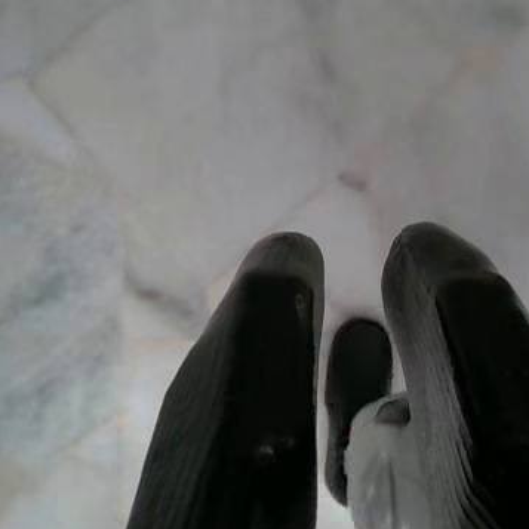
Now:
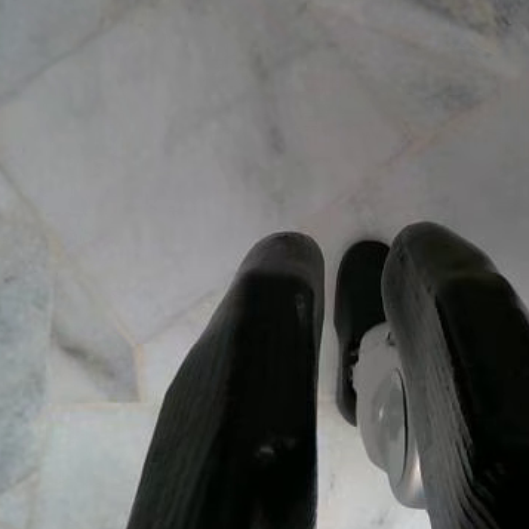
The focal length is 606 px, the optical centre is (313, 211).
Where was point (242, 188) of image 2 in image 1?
[299, 123]
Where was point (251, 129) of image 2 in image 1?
[303, 64]
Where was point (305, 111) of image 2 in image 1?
[356, 42]
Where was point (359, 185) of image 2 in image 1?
[414, 111]
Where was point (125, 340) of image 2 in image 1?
[195, 279]
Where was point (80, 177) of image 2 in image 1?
[138, 123]
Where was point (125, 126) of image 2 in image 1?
[178, 70]
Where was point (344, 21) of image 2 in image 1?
out of view
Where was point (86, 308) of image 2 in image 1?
[155, 252]
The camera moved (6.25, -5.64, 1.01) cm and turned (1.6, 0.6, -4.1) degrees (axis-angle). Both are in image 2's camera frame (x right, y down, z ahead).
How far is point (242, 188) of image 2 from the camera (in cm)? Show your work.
In image 1: (299, 123)
Lens distortion: small
With the camera's turn undone = (299, 123) rotated by (-1.6, -0.6, 4.1) degrees = (298, 139)
Shift in x = 298 - 242 = 56 px
Pixels from centre = 298 - 313 = -15 px
Depth = (focal length × move right - pixels from centre × move ahead) / shift = (606 × 6.25 - (-15) × 1.01) / 56 = (3787.5 - (-15.15)) / 56 = 3802.65 / 56 = 67.9 cm
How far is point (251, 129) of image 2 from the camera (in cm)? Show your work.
In image 1: (303, 64)
Lens distortion: small
With the camera's turn undone = (303, 64) rotated by (-1.6, -0.6, 4.1) degrees = (307, 81)
Shift in x = 307 - 251 = 56 px
Pixels from centre = 307 - 313 = -6 px
Depth = (focal length × move right - pixels from centre × move ahead) / shift = (606 × 6.25 - (-6) × 1.01) / 56 = (3787.5 - (-6.06)) / 56 = 3793.56 / 56 = 67.7 cm
